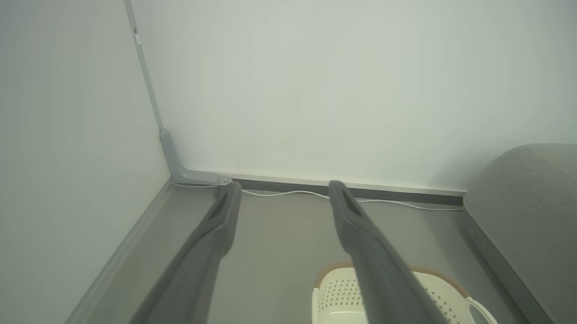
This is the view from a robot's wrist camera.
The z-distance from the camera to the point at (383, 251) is 0.07 metres.
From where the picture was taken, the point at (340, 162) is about 0.78 metres away.
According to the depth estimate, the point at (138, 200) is 0.61 metres from the camera.
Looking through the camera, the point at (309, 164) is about 0.79 metres away.
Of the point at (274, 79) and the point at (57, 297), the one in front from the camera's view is the point at (57, 297).
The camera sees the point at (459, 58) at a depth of 0.56 metres.
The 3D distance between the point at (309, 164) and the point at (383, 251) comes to 0.73 metres.
